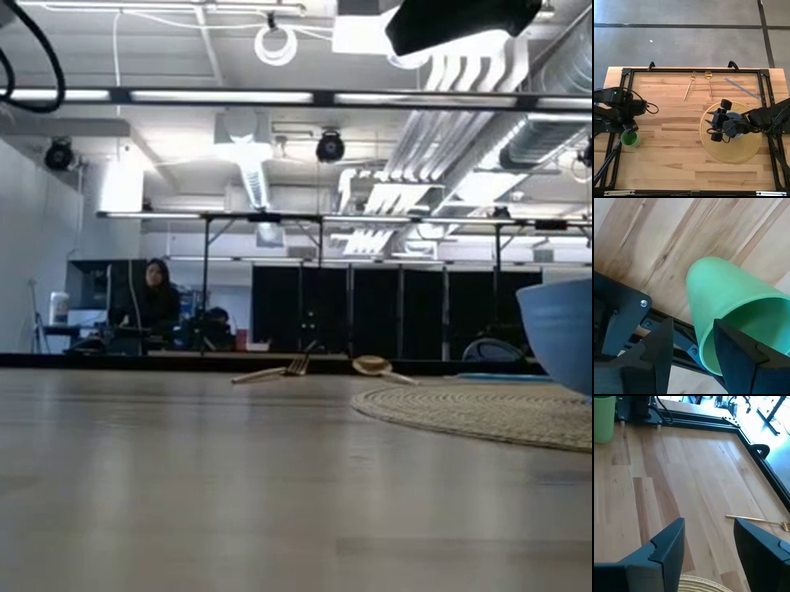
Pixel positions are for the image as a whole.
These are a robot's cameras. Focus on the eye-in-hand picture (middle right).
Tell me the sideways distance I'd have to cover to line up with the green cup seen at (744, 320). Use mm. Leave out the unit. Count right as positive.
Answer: 51
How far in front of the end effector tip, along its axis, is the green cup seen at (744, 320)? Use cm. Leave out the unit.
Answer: 5.6
